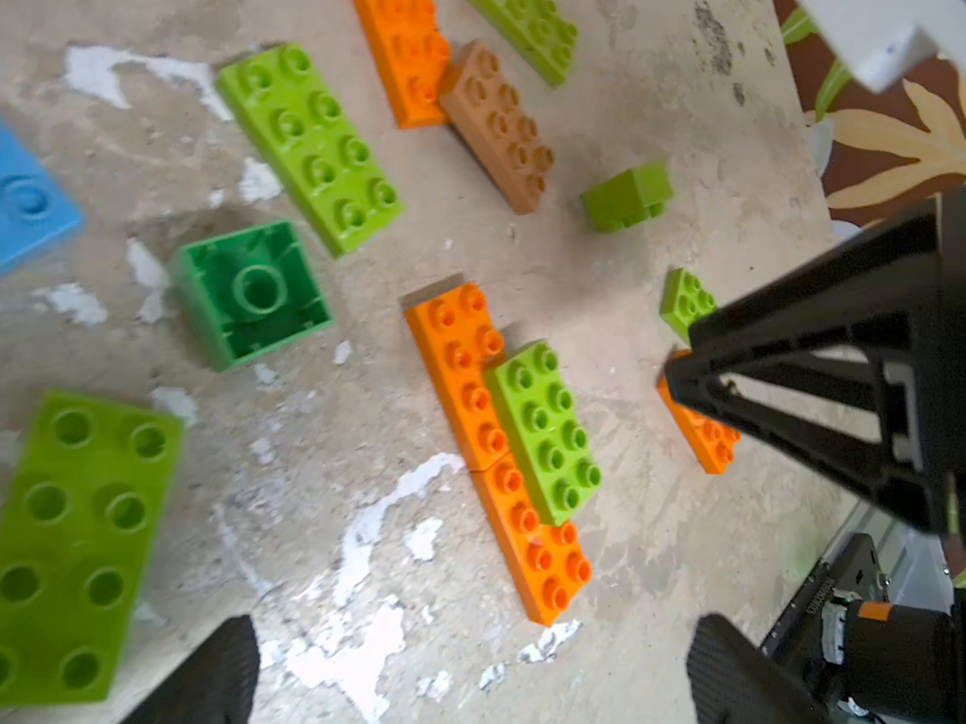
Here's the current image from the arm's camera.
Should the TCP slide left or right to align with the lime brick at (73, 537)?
Left.

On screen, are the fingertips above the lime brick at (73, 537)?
No.

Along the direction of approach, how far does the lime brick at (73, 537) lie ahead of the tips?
0.029 m.

